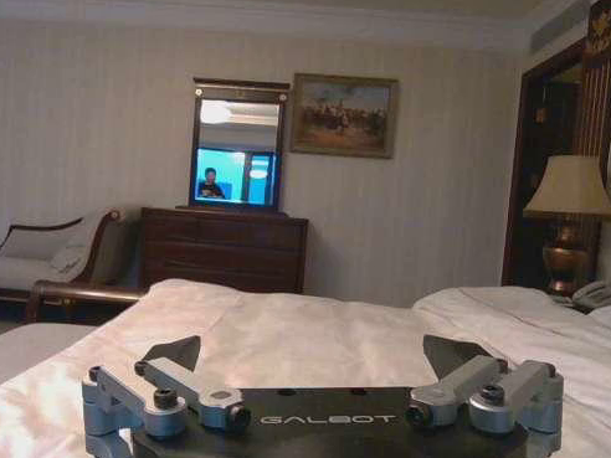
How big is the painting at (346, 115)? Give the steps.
True size ≈ 75.3 cm
Edge pixels: (295, 112), (395, 119)
Size in the image = √((395 - 295)² + (119 - 112)²) = 100 px
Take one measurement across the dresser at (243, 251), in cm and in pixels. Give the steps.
True size ≈ 110.6 cm
Edge pixels: (140, 246), (305, 254)
Size in the image = √((305 - 140)² + (254 - 246)²) = 165 px
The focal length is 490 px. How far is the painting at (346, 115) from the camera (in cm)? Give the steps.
Distance = focal length × true size / size in the image = 490 × 75.3 / 100 = 369.0 cm
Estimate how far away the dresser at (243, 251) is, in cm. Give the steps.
Distance = focal length × true size / size in the image = 490 × 110.6 / 165 = 328.4 cm
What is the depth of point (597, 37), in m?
2.656
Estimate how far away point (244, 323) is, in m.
1.313
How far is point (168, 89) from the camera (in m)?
3.677
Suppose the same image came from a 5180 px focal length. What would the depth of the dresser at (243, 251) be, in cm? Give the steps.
Distance = focal length × true size / size in the image = 5180 × 110.6 / 165 = 3472.2 cm
